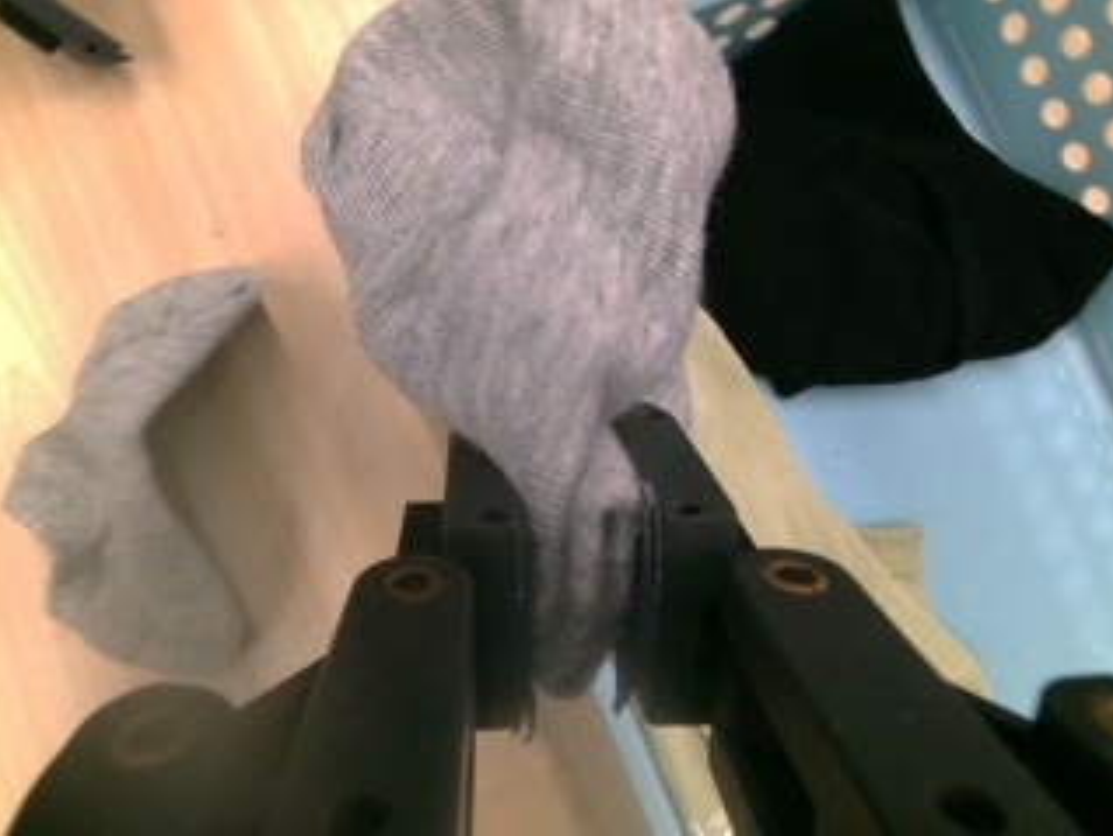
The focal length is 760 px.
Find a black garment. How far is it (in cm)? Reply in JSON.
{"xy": [887, 260], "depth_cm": 23.6}
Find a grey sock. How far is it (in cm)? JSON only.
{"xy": [519, 260], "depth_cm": 8.7}
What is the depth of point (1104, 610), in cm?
24.8
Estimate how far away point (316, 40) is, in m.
0.26
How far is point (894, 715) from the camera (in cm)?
5.3
